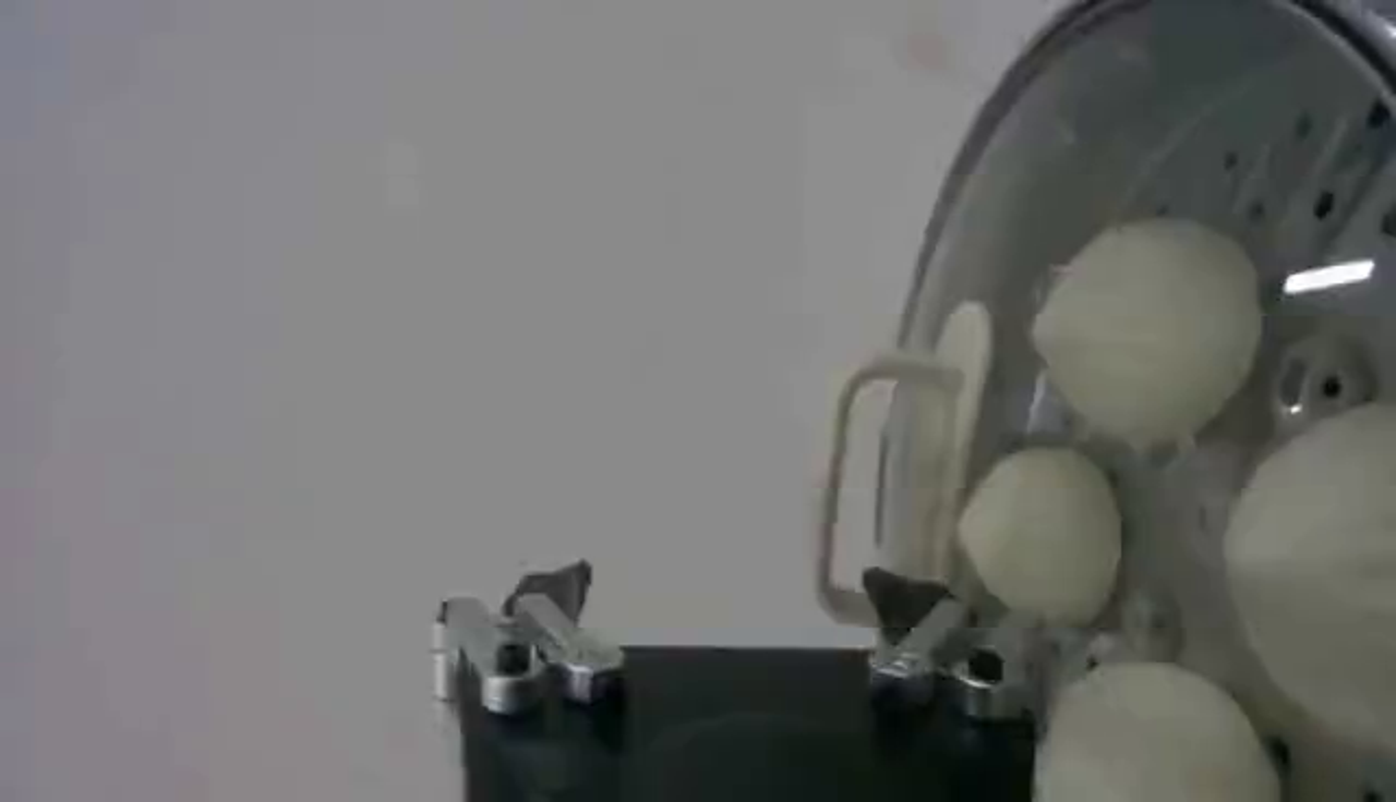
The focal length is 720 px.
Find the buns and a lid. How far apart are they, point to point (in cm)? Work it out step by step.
Buns: pixel (1146, 327), depth ≈ 22.8 cm
Lid: pixel (1222, 327), depth ≈ 22.1 cm
Gap across the image ≈ 1.9 cm
Depth gap = 22.8 - 22.1 = 0.7 cm
Total distance = √(gap across the image² + depth gap²) = √(1.9² + 0.7²) = 2.0 cm
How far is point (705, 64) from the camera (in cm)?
59.0
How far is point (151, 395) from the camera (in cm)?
56.5
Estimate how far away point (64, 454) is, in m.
0.562
